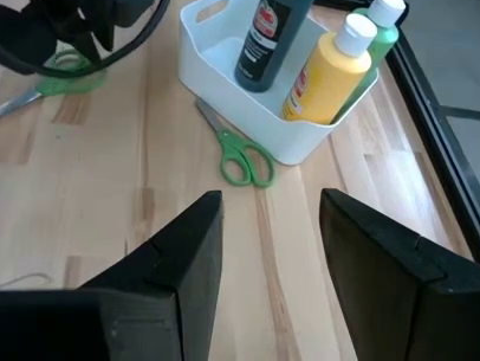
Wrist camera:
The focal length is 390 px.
left-right and up-down from the tool axis to the yellow bottle at pixel column 337, row 65 ... 65 mm right / 9 mm up
forward distance from the fingertips along the gripper's axis to the yellow bottle at pixel column 337, row 65 ... 215 mm
the green bottle at pixel column 384, row 11 depth along approach from the fingertips ... 267 mm
gripper aim correction toward the green bottle at pixel column 384, row 11 ... 116 mm right / 49 mm up
the white bin at pixel column 290, row 140 offset from gripper (L/R) ... 36 mm right
